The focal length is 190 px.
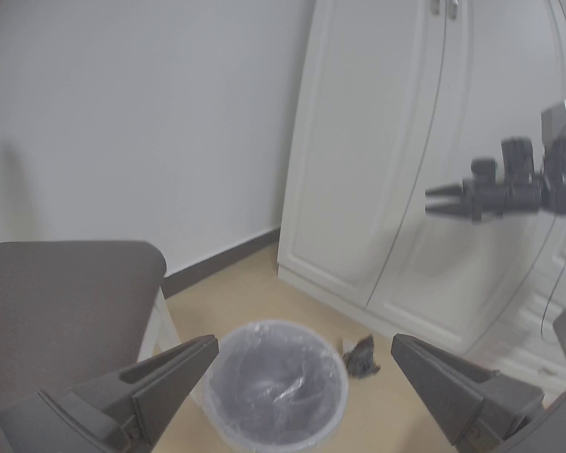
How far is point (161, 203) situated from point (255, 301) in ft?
1.54

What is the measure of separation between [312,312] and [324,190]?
1.448 ft

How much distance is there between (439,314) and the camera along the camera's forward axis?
17.20 inches

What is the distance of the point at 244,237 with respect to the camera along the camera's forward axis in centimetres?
90.3

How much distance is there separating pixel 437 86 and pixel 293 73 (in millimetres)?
634

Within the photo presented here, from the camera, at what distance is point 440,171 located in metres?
0.38

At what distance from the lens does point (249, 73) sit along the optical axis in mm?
597

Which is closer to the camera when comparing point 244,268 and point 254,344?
point 254,344

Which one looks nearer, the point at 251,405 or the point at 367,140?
the point at 251,405

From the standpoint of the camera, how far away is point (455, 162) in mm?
348

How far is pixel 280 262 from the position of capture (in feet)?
2.60

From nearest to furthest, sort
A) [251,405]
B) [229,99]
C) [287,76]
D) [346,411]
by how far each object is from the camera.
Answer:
[251,405] < [346,411] < [229,99] < [287,76]

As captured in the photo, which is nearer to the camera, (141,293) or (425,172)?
(141,293)

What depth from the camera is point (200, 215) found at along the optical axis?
2.229 feet

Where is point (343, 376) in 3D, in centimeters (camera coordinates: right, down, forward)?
(9.3, 24.1, 24.6)

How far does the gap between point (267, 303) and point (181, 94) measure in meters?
0.74

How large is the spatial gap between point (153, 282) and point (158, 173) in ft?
1.59

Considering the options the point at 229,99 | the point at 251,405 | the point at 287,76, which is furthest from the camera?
the point at 287,76

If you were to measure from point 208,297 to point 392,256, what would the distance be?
654mm

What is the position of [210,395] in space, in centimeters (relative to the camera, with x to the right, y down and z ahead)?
(-10.8, 22.9, 20.2)

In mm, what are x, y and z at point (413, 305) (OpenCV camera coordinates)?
(399, 242, 485)

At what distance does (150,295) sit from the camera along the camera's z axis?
5.46 inches

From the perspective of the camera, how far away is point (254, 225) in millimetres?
939
